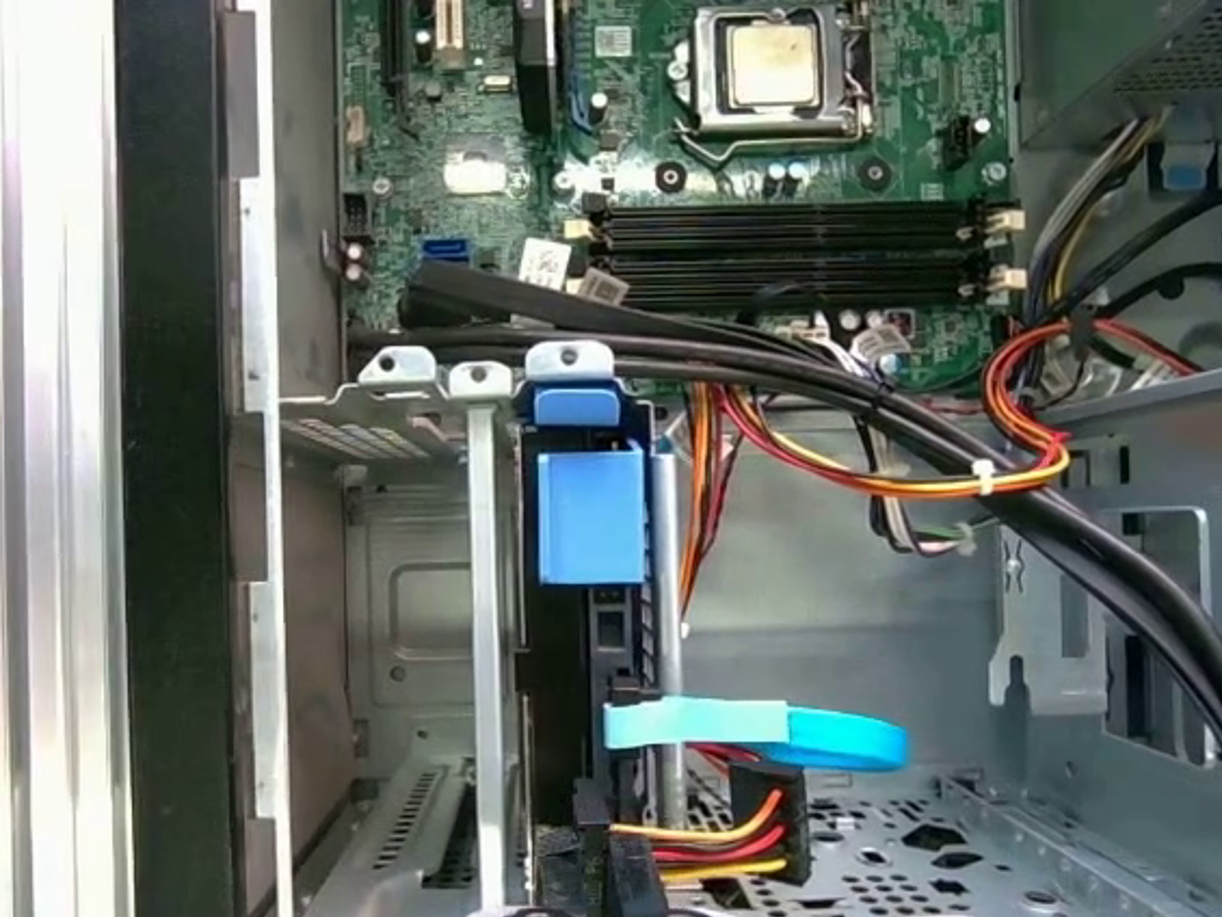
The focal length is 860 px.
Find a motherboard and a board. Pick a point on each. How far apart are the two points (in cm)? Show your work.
Motherboard: pixel (680, 156), depth ≈ 31.3 cm
Board: pixel (939, 48), depth ≈ 31.3 cm
Gap in the image plane ≈ 10.5 cm
Depth gap = 31.3 − 31.3 = 0.0 cm
Straight-line distance = √(gap in the image plane² + depth gap²) = √(10.5² + 0.0²) = 10.5 cm
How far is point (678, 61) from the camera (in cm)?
31.0
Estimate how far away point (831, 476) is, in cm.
24.0
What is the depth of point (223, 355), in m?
0.155
